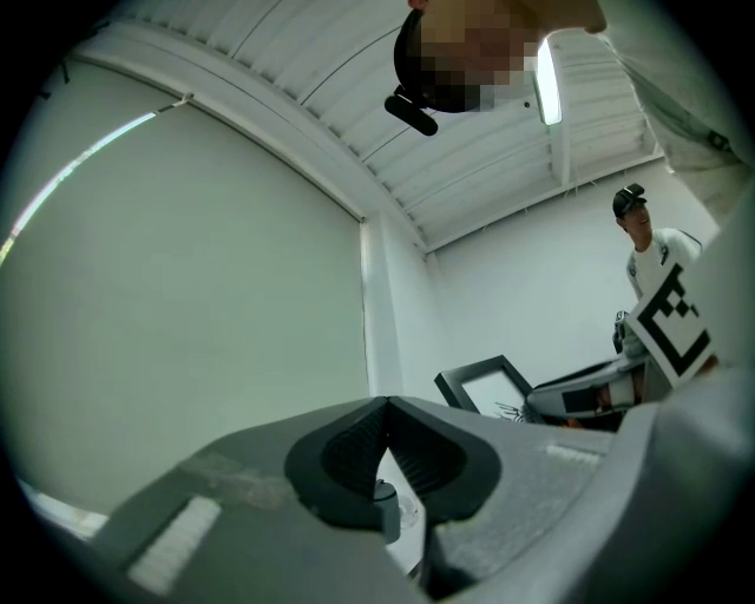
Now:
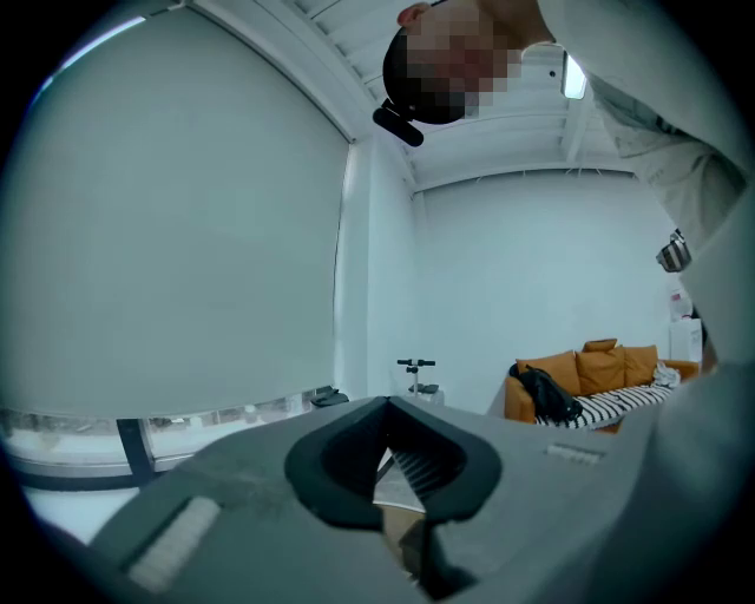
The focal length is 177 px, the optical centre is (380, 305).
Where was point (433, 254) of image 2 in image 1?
[455, 311]
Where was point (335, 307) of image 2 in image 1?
[369, 392]
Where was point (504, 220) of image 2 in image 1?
[518, 263]
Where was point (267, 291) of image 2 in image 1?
[303, 394]
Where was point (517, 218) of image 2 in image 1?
[530, 259]
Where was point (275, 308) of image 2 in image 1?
[313, 408]
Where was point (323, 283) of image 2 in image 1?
[355, 371]
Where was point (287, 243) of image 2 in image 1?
[317, 340]
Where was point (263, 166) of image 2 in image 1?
[285, 265]
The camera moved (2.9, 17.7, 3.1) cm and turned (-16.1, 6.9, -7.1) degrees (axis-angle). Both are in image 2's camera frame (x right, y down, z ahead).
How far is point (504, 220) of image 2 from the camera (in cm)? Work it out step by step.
Match in image 1: (518, 263)
Lens distortion: too large to triangulate
Estimated depth ≈ 146.4 cm
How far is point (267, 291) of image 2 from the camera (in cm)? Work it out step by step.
Match in image 1: (303, 394)
Lens distortion: too large to triangulate
Estimated depth ≈ 61.9 cm
